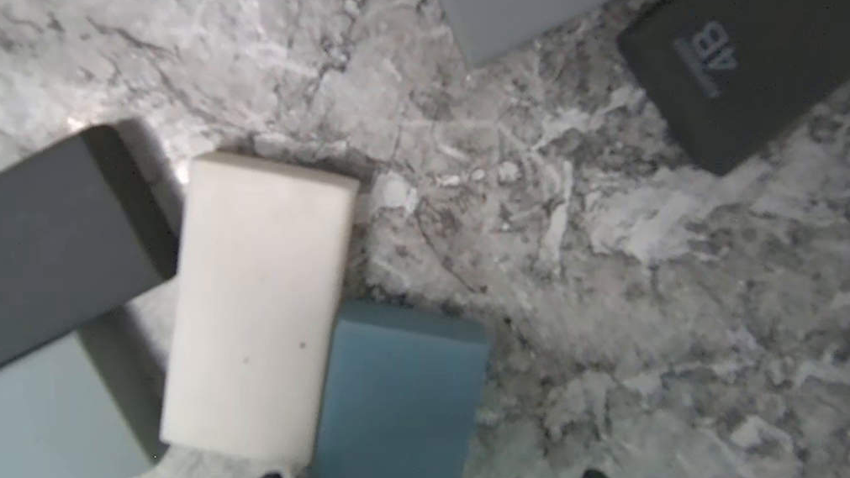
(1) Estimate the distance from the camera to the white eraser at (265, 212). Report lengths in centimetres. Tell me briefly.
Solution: The depth of the white eraser at (265, 212) is 8.7 cm.
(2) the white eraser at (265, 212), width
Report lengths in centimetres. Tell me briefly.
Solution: Measured across, the white eraser at (265, 212) comes to 2.5 cm.
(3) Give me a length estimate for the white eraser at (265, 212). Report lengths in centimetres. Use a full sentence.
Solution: The span of the white eraser at (265, 212) along its longest direction is 4.7 cm.
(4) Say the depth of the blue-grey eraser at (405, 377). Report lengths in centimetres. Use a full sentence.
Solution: The z-distance from the camera to the blue-grey eraser at (405, 377) is 9.1 cm.
